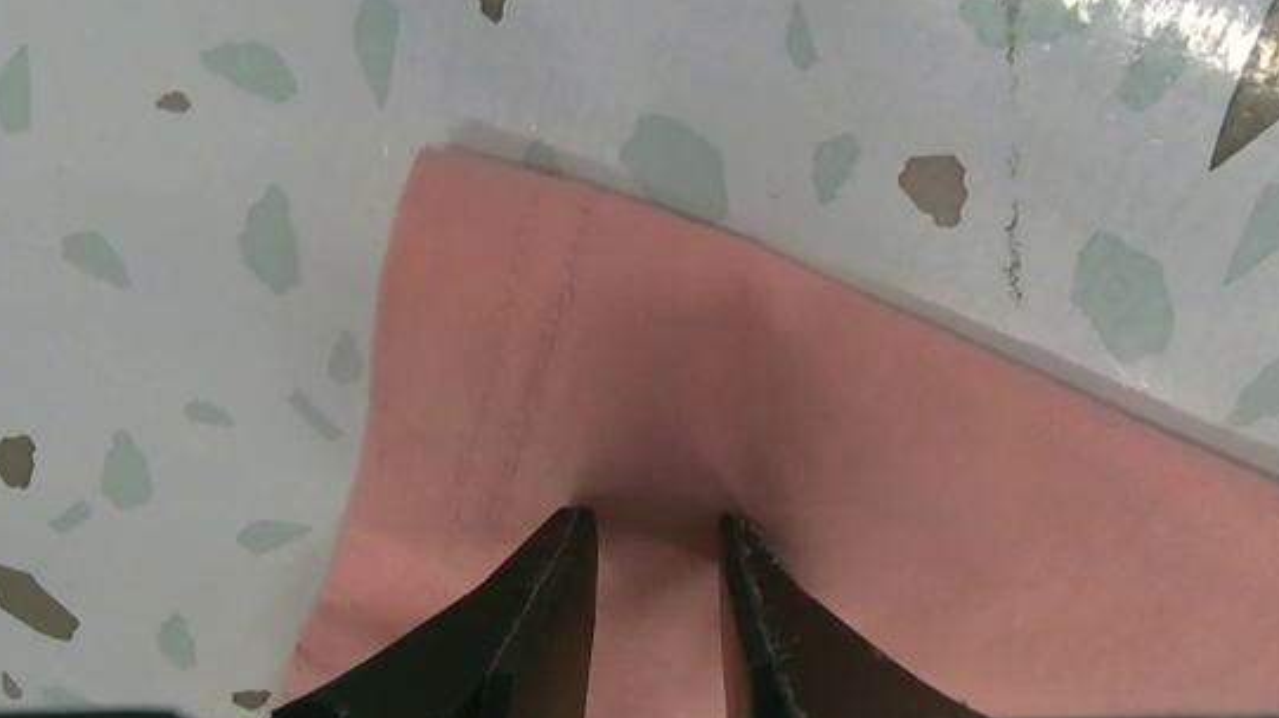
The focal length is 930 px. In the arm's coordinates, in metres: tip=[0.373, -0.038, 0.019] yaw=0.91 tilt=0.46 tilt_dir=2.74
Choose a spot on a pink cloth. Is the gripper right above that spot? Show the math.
Pink cloth: at (587, 346)
Going straight down, the gripper lands at: (660, 508)
Gap right in the image ~ -0.011 m
Gap up in the image ~ 0.028 m
Image right, in the arm's axes = (cos(yaw), sin(yaw)) = (cos(0.91), sin(0.91)) = (0.614, 0.790)
Image up, in the arm's axes = (-sin(yaw), cos(yaw)) = (-0.790, 0.614)
Move = gap right * image right + gap up * image up = -0.011 * (0.614, 0.790) + 0.028 * (-0.790, 0.614) = (-0.029, 0.009) m
New position = tip + move = (0.373, -0.038) + (-0.029, 0.009) = (0.344, -0.029) m
Length of the move = sqrt((-0.029)**2 + 0.009**2) = 0.030 m
Lined up (within 0.02 m)? 0.030 >= 0.02, so no
